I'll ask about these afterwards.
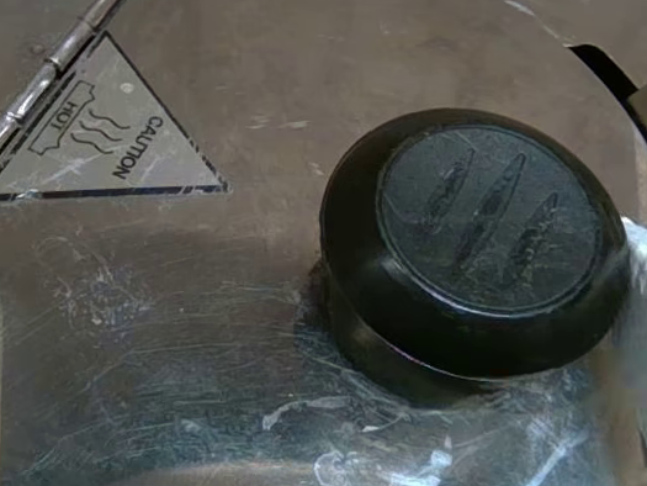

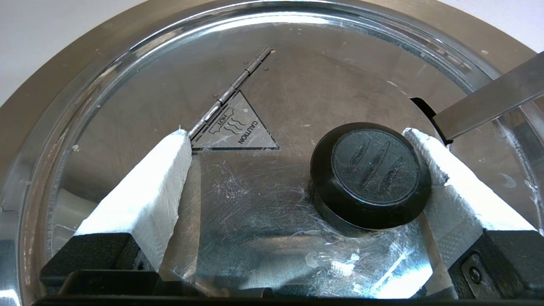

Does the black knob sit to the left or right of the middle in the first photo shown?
Right
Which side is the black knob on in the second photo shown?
Right
